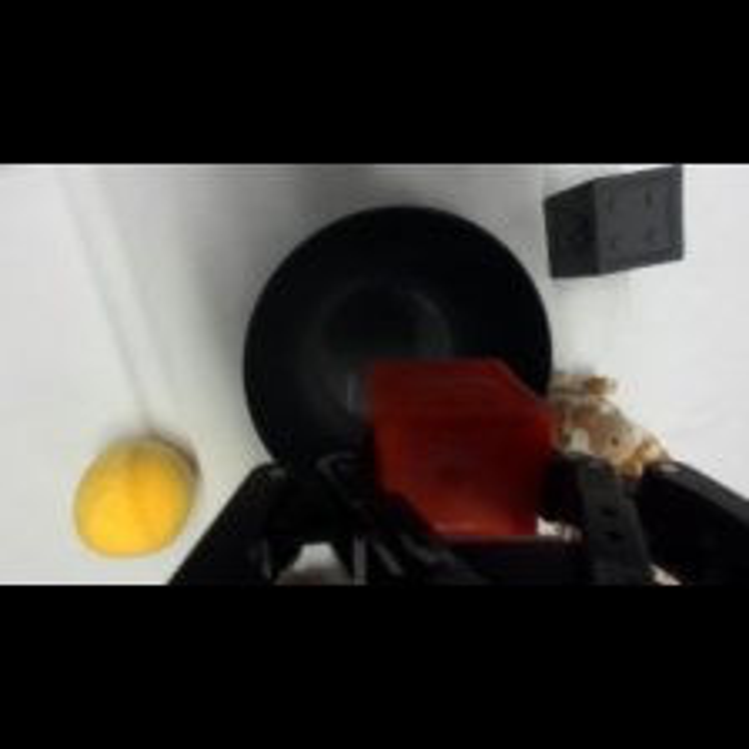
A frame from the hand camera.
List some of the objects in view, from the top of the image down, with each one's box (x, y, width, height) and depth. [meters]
black block: [545, 167, 140, 111]; 0.237 m
black bowl: [244, 207, 308, 261]; 0.277 m
brown and white toy: [548, 374, 124, 104]; 0.257 m
yellow ball: [74, 441, 120, 117]; 0.232 m

